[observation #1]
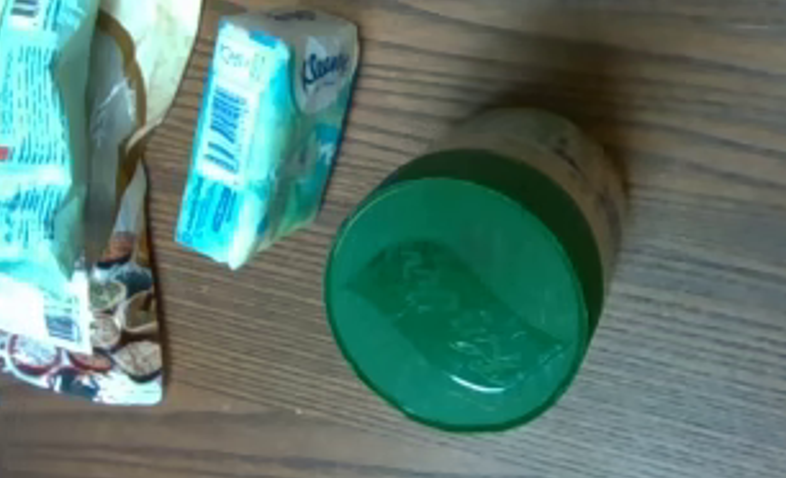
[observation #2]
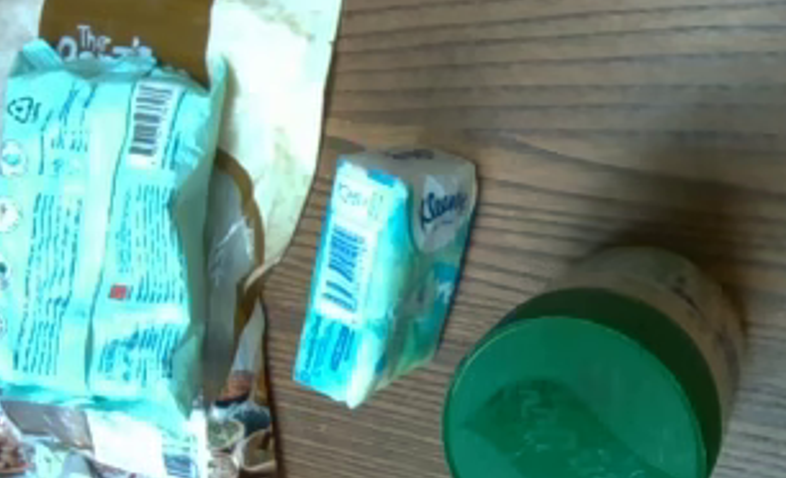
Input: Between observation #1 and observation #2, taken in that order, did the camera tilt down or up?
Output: Up
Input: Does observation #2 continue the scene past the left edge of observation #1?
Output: Yes
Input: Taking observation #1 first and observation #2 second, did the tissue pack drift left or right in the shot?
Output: Right
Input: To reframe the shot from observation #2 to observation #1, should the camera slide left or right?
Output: Right
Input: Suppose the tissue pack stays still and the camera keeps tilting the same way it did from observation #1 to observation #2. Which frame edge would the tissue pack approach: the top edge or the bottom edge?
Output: The bottom edge
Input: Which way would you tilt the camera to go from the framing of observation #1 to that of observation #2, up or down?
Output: Up
